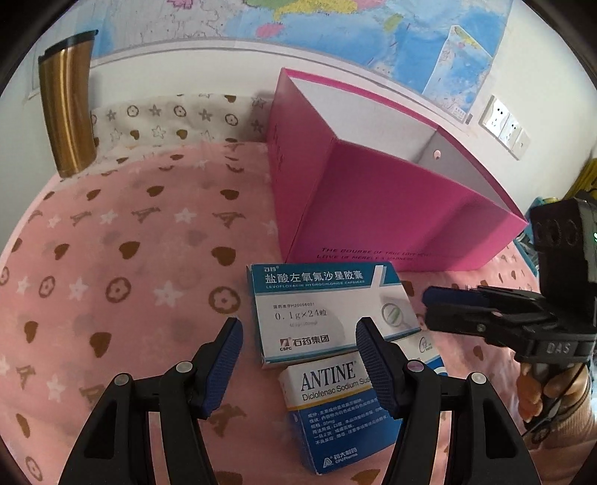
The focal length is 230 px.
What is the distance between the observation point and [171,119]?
250mm

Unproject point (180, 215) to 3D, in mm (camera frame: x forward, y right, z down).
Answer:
(178, -104, -41)

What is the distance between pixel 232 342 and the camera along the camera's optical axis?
100mm

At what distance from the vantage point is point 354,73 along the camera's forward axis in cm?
26.0

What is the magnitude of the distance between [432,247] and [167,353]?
216 millimetres

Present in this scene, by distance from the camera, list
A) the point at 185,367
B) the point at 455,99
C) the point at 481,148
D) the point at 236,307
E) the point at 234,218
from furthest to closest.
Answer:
1. the point at 481,148
2. the point at 455,99
3. the point at 234,218
4. the point at 236,307
5. the point at 185,367

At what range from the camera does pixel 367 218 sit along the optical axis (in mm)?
137

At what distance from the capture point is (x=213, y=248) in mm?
167

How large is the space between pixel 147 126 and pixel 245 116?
0.152 meters

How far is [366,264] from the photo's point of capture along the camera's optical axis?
0.570ft

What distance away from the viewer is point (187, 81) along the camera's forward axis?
0.232 metres

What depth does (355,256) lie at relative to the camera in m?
0.171

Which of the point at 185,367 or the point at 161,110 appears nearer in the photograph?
the point at 185,367

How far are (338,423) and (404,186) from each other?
0.431 feet

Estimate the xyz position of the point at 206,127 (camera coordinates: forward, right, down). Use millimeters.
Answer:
(277, -137, -198)

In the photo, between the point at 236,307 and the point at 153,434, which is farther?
the point at 236,307

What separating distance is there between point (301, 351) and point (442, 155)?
1.284 feet

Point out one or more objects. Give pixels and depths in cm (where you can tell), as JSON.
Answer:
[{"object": "ANTINE box", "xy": [336, 403], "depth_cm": 9.8}, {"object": "gold tumbler", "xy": [67, 108]}, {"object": "open pink carton", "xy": [392, 209], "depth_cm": 13.2}]
